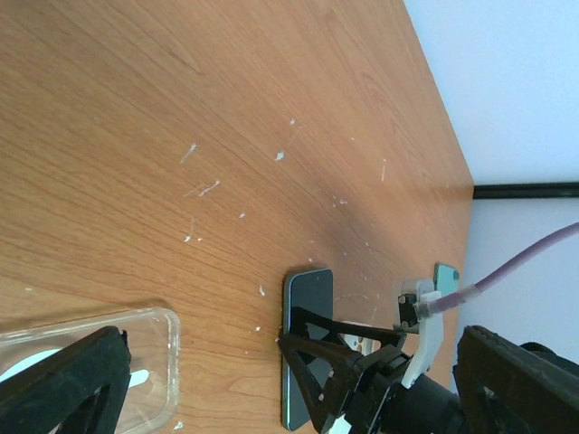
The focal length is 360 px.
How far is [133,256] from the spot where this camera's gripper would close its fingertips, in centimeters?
15.3

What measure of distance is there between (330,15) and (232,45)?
0.538 ft

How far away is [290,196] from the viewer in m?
0.333

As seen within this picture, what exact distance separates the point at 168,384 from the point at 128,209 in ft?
0.391

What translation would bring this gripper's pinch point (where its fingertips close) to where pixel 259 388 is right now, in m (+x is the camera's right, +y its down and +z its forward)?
(-0.025, 0.111, 0.207)

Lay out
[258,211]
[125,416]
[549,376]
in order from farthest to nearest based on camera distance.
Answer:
[258,211]
[125,416]
[549,376]

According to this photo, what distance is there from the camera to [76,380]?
0.237ft

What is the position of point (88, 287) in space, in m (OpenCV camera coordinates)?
(-0.110, 0.038, 0.195)

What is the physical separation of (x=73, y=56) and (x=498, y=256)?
0.923 metres

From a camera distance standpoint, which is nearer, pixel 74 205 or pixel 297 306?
pixel 74 205

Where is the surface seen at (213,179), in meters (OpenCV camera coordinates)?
(-0.054, -0.028, 0.262)

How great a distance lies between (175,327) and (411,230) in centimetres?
44.0

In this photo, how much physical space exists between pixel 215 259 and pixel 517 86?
0.638 meters

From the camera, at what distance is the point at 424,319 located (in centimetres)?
25.9

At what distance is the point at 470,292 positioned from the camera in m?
0.248

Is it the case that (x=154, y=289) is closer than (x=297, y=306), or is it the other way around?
(x=154, y=289)

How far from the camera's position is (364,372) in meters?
0.253

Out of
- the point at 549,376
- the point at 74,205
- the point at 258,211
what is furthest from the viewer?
the point at 258,211

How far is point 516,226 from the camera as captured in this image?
33.60 inches

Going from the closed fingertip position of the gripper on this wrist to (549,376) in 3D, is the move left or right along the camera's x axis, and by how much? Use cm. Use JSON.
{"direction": "right", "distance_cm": 4.7}

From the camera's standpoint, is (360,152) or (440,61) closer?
(360,152)

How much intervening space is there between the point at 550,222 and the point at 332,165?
2.336 feet

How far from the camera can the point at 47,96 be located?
178 millimetres

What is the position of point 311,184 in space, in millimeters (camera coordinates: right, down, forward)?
(25, -33, 357)

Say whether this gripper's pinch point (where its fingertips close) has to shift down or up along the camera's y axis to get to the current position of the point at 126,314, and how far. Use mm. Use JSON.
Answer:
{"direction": "down", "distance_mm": 23}

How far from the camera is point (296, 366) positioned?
0.297 metres

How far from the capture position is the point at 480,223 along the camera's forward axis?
904 millimetres
